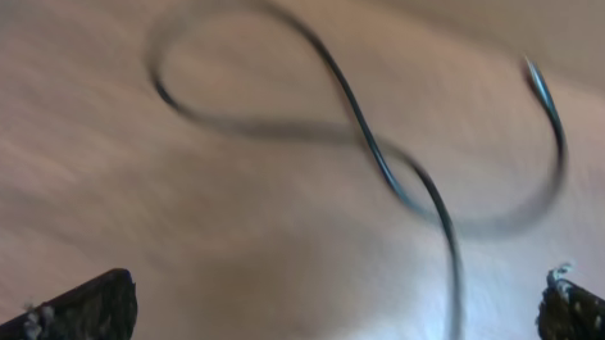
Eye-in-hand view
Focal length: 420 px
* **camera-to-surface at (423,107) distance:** 319mm
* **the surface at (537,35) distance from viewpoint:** 295mm
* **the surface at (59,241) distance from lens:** 308mm
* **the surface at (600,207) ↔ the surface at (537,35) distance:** 138mm
